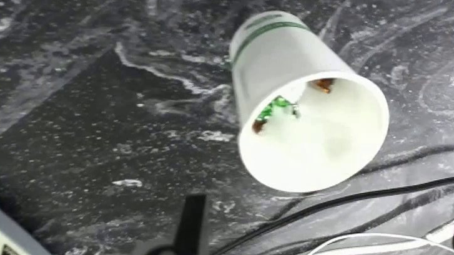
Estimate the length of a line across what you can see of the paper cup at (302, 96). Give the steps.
Physical span ≈ 8.3 cm
Edges: (244, 164), (337, 57)
Span in pixels = sqrt((337 - 244)^2 + (164 - 57)^2) = 142 px
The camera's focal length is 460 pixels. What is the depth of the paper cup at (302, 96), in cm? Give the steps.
Depth = focal length * physical span / span in pixels = 460 * 8.3 / 142 = 26.9 cm
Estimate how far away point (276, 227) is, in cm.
48.4
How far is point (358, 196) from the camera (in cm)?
48.4
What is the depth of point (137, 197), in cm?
41.9
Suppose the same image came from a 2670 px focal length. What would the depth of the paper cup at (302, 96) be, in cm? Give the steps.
Depth = focal length * physical span / span in pixels = 2670 * 8.3 / 142 = 156.1 cm
